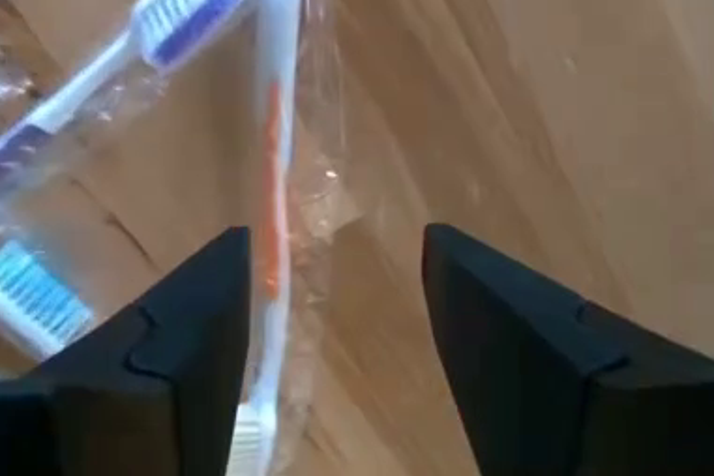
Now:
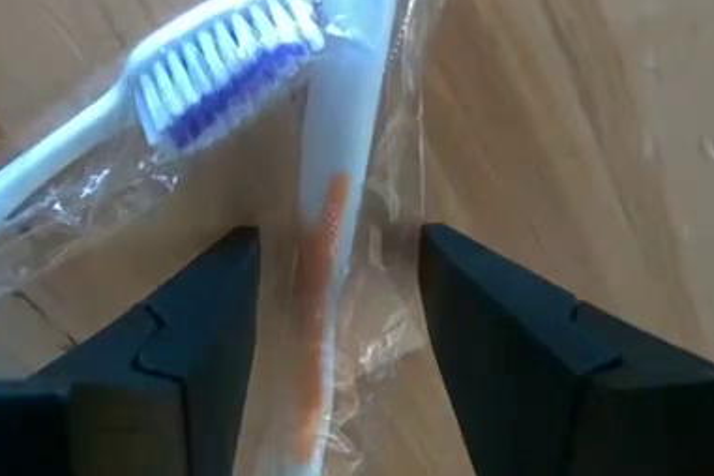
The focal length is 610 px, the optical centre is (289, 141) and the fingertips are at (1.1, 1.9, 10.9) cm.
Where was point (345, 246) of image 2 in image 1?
[283, 131]
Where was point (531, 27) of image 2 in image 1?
out of view
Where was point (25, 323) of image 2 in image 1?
[77, 196]
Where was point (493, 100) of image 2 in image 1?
[389, 28]
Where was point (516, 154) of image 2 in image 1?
[411, 67]
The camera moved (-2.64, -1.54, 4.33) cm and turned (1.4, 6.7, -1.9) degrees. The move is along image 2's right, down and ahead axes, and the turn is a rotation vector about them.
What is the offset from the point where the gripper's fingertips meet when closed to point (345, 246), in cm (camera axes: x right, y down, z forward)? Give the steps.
Same point in image 1: (283, 131)
Lens distortion: small
Corrected for the turn = (283, 131) rotated by (-1.4, -6.7, 1.9) degrees = (211, 145)
Shift in x = 211 - 345 = -134 px
Pixels from centre = 211 - 289 = -78 px
Depth = (focal length · move right - pixels from centre · move ahead) / shift = (610 · (-2.64) - (-78) · 4.33) / (-134) = (-1610.4 - (-337.74)) / (-134) = -1272.66 / (-134) = 9.5 cm
Right of the camera = (x - centre x) · depth / focal length = (345 - 289) · 9.5 / 610 = 0.9 cm
Down from the camera = (y - centre y) · depth / focal length = (246 - 141) · 9.5 / 610 = 1.6 cm
Offset = (right, down, depth) - fingertips = (0.9, 1.6, 9.5) - (1.1, 1.9, 10.9) = (-0.2, -0.3, -1.4) cm
If I closed now, would that point be between the fingertips? yes
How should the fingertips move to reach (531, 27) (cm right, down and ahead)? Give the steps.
Same point in image 1: out of view, so can't triangulate
Depth by eye ≈ 9.9 cm
Right of the camera = (x - centre x) · depth / focal length = (531 - 289) · 9.9 / 610 = 3.9 cm
Down from the camera = (y - centre y) · depth / focal length = (27 - 141) · 9.9 / 610 = -1.9 cm
Offset = (right, down, depth) - fingertips = (3.9, -1.9, 9.9) - (1.1, 1.9, 10.9) = (2.8, -3.8, -1.0) cm
If I closed now, would that point be between the fingertips? no
